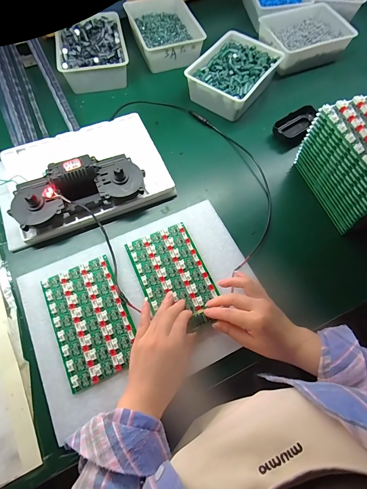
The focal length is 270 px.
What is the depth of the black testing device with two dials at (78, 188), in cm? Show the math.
Edges: (7, 212), (144, 171)
Actual span ≈ 24.6 cm
Span in pixels = √((144 − 7)² + (212 − 171)²) = 143 px
Distance = focal length × actual span ÷ span in pixels = 270 × 24.6 ÷ 143 = 46.4 cm
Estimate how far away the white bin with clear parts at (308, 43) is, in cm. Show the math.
Edges: (262, 42), (345, 19)
Actual span ≈ 20.9 cm
Span in pixels = √((345 − 262)² + (42 − 19)²) = 86 px
Distance = focal length × actual span ÷ span in pixels = 270 × 20.9 ÷ 86 = 65.6 cm
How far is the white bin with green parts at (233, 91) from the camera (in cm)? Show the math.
Edges: (259, 41), (201, 106)
Actual span ≈ 19.2 cm
Span in pixels = √((259 − 201)² + (106 − 41)²) = 87 px
Distance = focal length × actual span ÷ span in pixels = 270 × 19.2 ÷ 87 = 59.6 cm
